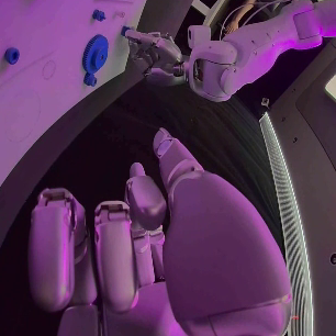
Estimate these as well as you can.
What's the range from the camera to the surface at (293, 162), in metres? about 1.55 m
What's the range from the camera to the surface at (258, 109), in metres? about 2.68 m
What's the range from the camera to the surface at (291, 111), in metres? about 1.95 m
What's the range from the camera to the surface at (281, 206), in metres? about 1.41 m
